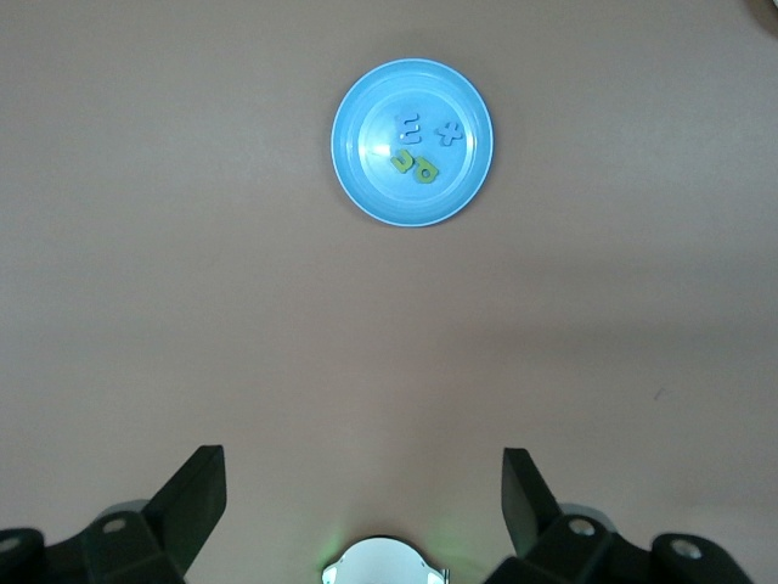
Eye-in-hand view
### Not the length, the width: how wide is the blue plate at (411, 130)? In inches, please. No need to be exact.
8 inches

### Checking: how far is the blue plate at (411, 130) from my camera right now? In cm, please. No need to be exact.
59 centimetres

